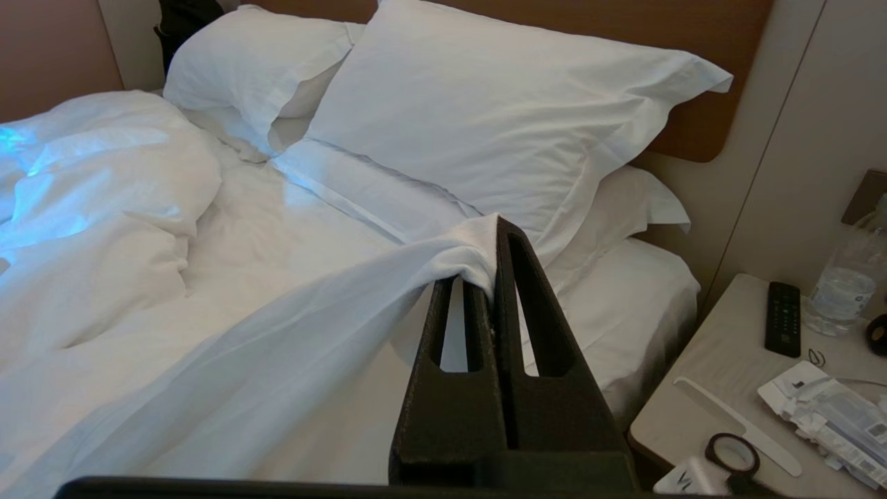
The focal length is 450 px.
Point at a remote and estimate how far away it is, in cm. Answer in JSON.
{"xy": [783, 319], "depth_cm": 74.6}
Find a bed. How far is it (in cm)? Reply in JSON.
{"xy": [624, 312], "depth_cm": 71.1}
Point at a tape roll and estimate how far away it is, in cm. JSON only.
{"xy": [733, 454], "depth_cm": 56.0}
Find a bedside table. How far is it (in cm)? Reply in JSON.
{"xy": [727, 389], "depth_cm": 65.2}
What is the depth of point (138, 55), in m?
1.80
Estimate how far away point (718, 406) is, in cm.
62.9
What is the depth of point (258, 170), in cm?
115.7
